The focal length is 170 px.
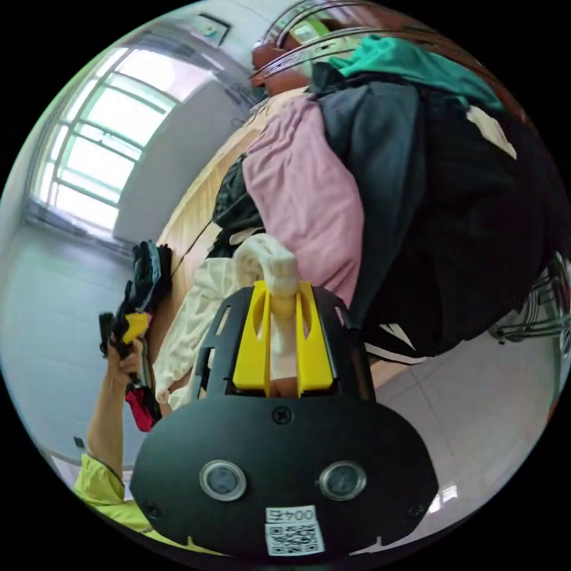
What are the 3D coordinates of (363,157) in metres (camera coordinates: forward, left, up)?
(0.207, -0.125, 0.223)

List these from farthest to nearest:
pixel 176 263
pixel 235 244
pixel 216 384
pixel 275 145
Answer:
1. pixel 176 263
2. pixel 235 244
3. pixel 275 145
4. pixel 216 384

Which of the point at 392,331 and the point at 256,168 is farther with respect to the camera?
the point at 256,168

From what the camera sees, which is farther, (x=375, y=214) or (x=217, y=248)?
(x=217, y=248)

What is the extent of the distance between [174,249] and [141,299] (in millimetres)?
446

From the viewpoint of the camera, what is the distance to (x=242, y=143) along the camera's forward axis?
0.94m

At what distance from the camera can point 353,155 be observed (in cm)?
21.8

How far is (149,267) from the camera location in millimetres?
895

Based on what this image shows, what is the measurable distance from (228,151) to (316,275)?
1.49 meters

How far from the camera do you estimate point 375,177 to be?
0.680 feet

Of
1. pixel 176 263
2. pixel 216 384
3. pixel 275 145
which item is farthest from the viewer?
pixel 176 263

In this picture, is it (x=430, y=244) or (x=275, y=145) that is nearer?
(x=430, y=244)

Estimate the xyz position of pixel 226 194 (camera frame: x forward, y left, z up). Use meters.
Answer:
(0.516, 0.217, 0.348)

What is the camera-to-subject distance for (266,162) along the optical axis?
0.38 m

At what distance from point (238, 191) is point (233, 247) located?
0.19 metres

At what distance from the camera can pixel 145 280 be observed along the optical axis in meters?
0.82

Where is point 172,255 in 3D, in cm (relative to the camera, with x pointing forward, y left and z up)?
(109.5, 88.8, 28.3)

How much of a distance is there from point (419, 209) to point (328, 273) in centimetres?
18.5

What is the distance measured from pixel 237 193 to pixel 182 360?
28.44 inches

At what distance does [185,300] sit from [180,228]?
76.2cm

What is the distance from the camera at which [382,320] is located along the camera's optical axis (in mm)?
265

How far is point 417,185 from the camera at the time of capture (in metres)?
0.18

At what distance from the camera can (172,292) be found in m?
0.93
